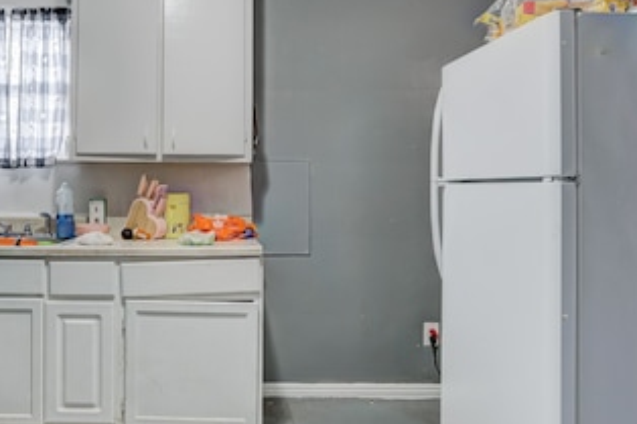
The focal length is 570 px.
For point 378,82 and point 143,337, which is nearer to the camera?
point 143,337

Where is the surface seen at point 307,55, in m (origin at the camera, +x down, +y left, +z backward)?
(-0.84, 0.08, -3.07)

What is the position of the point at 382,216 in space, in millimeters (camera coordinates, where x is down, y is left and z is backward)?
(13, -312, -3164)

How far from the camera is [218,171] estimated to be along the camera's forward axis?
115 inches

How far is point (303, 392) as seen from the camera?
308 cm

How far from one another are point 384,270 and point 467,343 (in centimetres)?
100

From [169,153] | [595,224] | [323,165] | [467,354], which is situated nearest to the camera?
[595,224]

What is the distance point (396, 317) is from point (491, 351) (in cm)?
116

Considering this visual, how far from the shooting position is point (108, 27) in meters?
2.51

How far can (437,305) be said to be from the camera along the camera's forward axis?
322 centimetres

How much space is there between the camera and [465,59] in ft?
7.12

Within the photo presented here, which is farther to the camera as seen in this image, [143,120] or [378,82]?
[378,82]

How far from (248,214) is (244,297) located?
696 millimetres

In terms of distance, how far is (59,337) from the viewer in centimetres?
225

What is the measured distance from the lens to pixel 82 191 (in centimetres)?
284

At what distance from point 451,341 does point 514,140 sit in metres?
0.85

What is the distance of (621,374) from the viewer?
1.77m

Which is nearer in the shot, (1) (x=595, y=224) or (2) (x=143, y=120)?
(1) (x=595, y=224)

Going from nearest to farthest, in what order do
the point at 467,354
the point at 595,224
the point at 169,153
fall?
the point at 595,224
the point at 467,354
the point at 169,153

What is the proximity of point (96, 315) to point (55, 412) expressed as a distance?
0.43 meters

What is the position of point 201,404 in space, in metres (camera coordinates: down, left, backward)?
(0.79, 0.49, -2.35)

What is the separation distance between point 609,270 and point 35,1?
2.80m

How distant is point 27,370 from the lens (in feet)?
7.32
